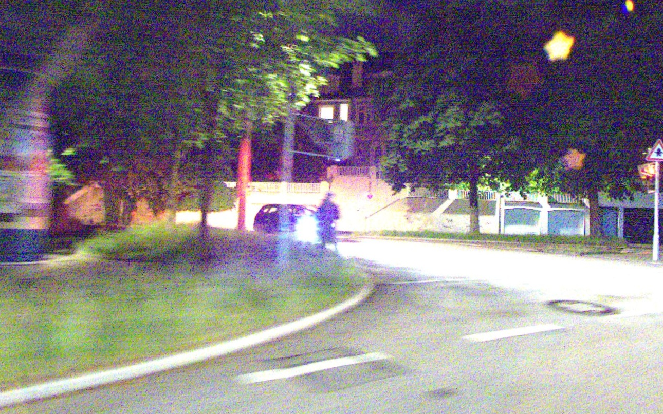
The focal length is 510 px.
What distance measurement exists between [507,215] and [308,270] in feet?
101

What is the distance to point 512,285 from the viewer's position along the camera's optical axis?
32.8ft

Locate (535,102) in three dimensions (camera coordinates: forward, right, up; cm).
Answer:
(2703, 1090, 535)

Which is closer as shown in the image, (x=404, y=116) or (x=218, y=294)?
(x=218, y=294)

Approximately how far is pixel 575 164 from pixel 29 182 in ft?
75.4

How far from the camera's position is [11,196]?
9.58 m

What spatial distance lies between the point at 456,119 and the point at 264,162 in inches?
887

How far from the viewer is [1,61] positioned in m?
9.48

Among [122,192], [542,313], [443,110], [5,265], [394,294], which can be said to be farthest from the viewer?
[122,192]

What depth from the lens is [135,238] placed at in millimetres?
14369

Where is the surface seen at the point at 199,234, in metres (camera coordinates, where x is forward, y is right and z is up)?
(14.62, -3.83, -0.77)

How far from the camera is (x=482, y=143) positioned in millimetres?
23778

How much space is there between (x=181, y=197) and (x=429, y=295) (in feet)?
113

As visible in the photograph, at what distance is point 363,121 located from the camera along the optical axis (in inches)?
1823

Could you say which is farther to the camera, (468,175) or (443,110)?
(468,175)

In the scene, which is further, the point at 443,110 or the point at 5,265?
the point at 443,110

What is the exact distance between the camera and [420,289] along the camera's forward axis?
9354mm

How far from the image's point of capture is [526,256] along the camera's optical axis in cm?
1599

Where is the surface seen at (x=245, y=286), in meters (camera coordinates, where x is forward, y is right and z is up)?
(7.68, -1.31, -1.16)

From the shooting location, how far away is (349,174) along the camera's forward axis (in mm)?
40415

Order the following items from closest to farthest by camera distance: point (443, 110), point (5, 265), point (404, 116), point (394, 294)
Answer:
point (394, 294), point (5, 265), point (443, 110), point (404, 116)

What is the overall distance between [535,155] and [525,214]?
13.0 meters

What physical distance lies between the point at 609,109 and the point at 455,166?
25.8 feet
